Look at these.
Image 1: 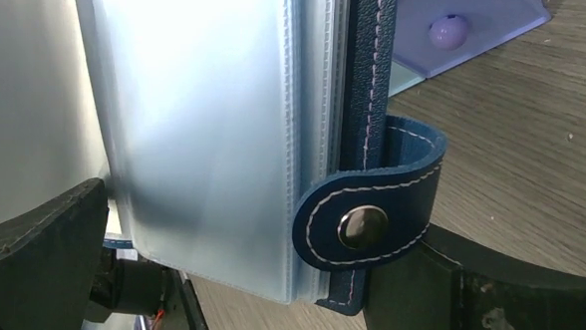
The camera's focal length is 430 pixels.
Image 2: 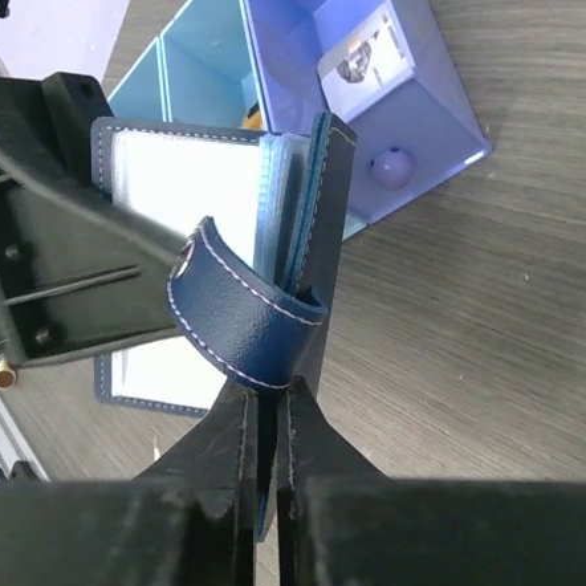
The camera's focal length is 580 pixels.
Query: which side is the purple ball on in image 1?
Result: right
